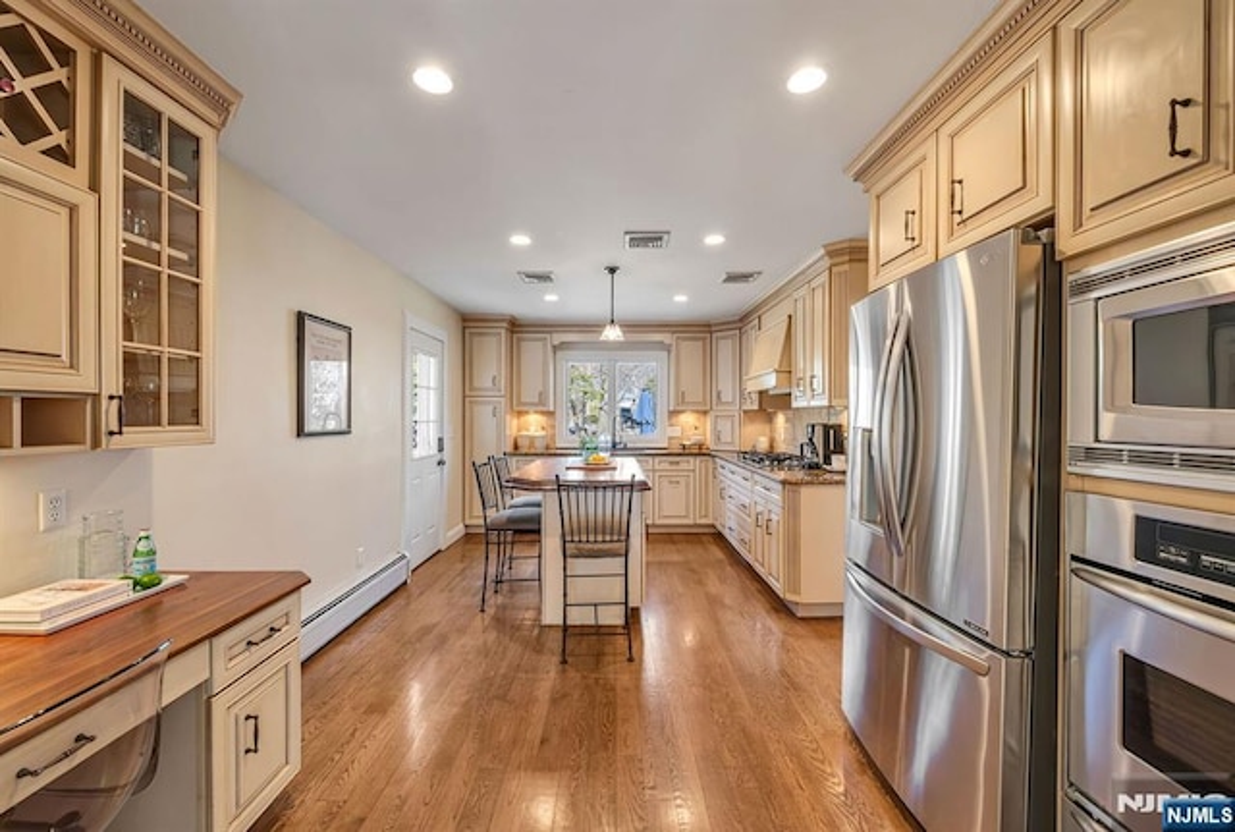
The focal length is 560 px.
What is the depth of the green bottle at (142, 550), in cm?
181.9
